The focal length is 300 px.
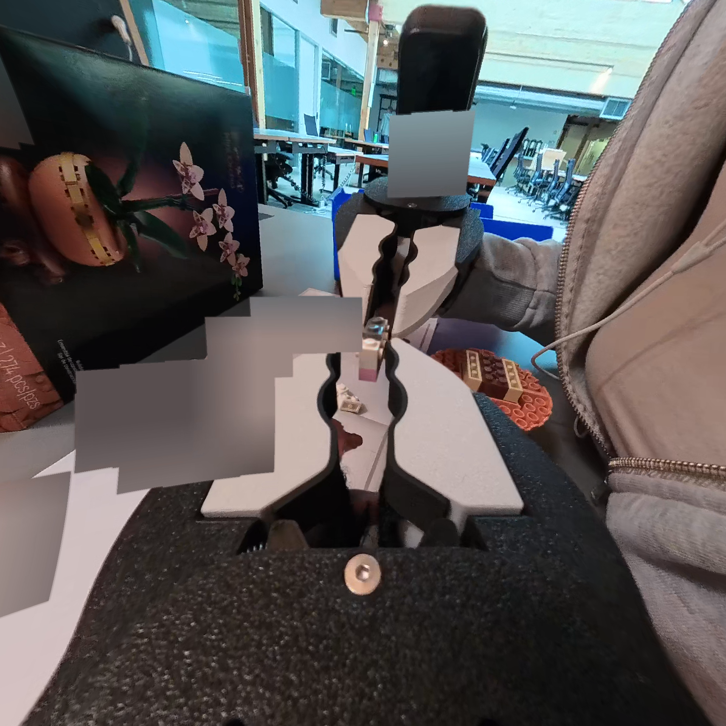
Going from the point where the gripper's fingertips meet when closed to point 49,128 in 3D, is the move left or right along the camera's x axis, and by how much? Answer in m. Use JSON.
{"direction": "left", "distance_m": 0.164}

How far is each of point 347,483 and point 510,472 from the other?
0.13 metres

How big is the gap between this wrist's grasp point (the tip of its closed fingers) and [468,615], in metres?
0.11

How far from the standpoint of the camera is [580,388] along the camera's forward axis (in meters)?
0.24

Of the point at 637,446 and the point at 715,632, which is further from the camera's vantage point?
the point at 637,446

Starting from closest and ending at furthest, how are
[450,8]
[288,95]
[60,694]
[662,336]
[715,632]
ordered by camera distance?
1. [60,694]
2. [715,632]
3. [450,8]
4. [662,336]
5. [288,95]

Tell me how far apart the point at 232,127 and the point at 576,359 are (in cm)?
35.4

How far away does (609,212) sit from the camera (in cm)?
22.4

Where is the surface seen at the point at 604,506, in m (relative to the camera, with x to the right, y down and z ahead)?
(0.155, 0.093, 0.196)

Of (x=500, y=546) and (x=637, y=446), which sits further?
(x=637, y=446)

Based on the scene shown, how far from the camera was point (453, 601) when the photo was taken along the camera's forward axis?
0.05 meters

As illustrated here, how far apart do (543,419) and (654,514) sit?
6.1 centimetres

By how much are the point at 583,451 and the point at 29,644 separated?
0.32 m

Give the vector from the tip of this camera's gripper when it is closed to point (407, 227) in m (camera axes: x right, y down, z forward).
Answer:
(0.030, -0.082, 0.060)

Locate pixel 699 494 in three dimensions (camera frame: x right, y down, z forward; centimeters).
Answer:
(14.0, 5.5, 12.6)

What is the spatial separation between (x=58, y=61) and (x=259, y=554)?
0.25 m

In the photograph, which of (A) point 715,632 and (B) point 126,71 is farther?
(B) point 126,71

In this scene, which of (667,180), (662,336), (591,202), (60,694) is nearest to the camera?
(60,694)

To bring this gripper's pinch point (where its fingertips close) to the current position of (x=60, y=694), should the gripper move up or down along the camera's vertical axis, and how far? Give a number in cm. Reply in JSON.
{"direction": "down", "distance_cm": 5.4}

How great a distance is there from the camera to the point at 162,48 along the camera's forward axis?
11.836 ft

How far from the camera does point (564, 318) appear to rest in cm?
24.4

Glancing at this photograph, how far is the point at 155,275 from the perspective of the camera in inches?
9.48

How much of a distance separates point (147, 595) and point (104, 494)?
154 mm

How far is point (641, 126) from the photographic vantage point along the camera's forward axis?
211mm

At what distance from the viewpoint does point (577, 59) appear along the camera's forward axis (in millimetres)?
4674

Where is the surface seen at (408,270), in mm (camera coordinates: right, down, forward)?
(24, -48, 160)

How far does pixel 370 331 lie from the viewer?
5.21 inches
